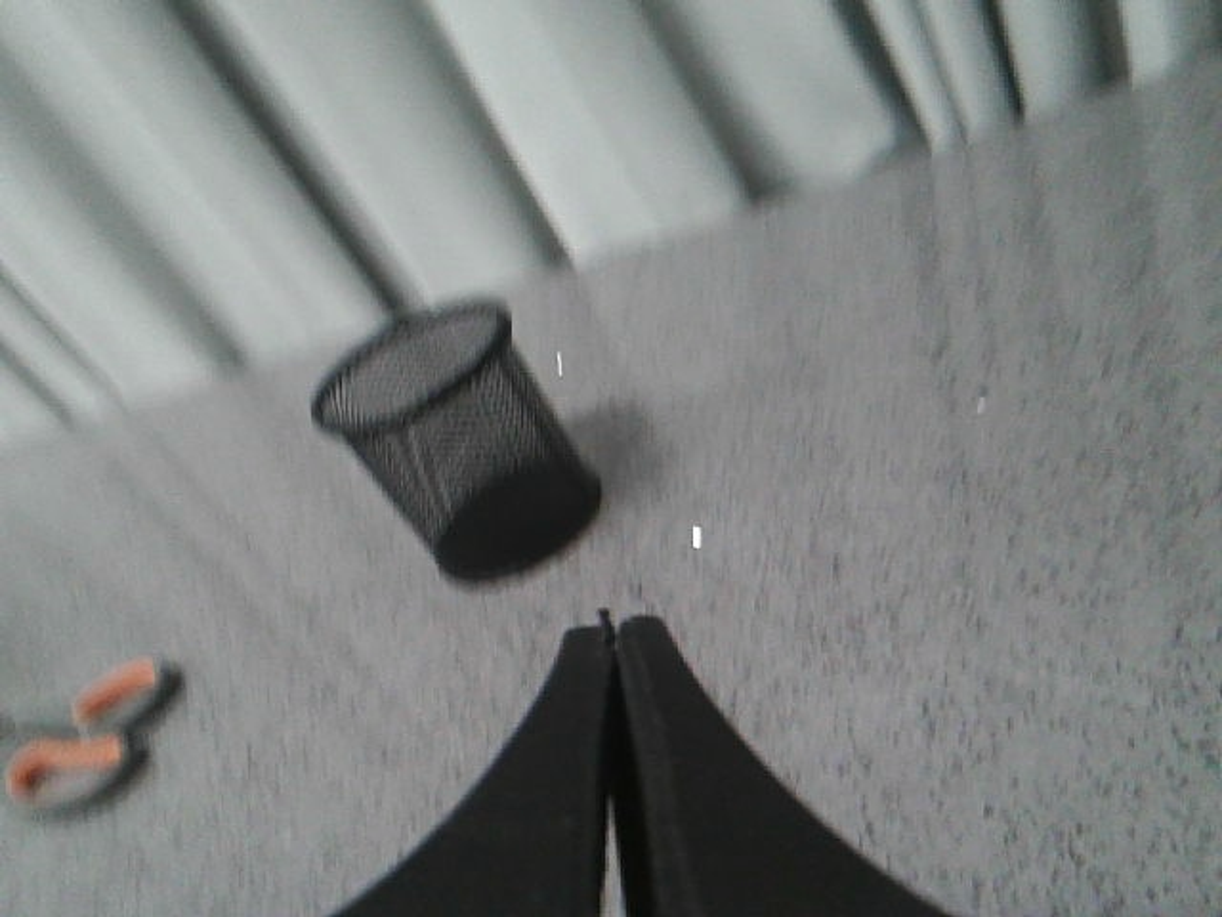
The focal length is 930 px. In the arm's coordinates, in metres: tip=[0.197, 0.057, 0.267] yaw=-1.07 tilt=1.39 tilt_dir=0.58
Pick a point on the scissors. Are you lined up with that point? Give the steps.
Scissors: at (86, 742)
Going straight down, the gripper lands: below the picture
Offset right in the picture ≈ -0.323 m
Offset up in the picture ≈ 0.211 m
Picture right, in the arm's axes = (cos(yaw), sin(yaw)) = (cos(-1.07), sin(-1.07)) = (0.480, -0.877)
Picture up, in the arm's axes = (-sin(yaw), cos(yaw)) = (0.877, 0.480)
Move = offset right · picture right + offset up · picture up = -0.323 · (0.480, -0.877) + 0.211 · (0.877, 0.480) = (0.030, 0.385) m
Goal = tip + move = (0.197, 0.057) + (0.030, 0.385) = (0.227, 0.442) m
Length of the move = √(0.030² + 0.385²) = 0.386 m
Lined up (within 0.02 m)? 0.386 ≥ 0.02, so no
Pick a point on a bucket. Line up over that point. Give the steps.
Bucket: at (455, 465)
Going straight down, the gripper lands: below the picture
Offset right in the picture ≈ -0.104 m
Offset up in the picture ≈ 0.222 m
Picture right, in the arm's axes = (cos(yaw), sin(yaw)) = (cos(-1.07), sin(-1.07)) = (0.480, -0.877)
Picture up, in the arm's axes = (-sin(yaw), cos(yaw)) = (0.877, 0.480)
Move = offset right · picture right + offset up · picture up = -0.104 · (0.480, -0.877) + 0.222 · (0.877, 0.480) = (0.145, 0.198) m
Goal = tip + move = (0.197, 0.057) + (0.145, 0.198) = (0.342, 0.255) m
Length of the move = √(0.145² + 0.198²) = 0.245 m
Lined up already (within 0.02 m)? 0.245 ≥ 0.02, so no
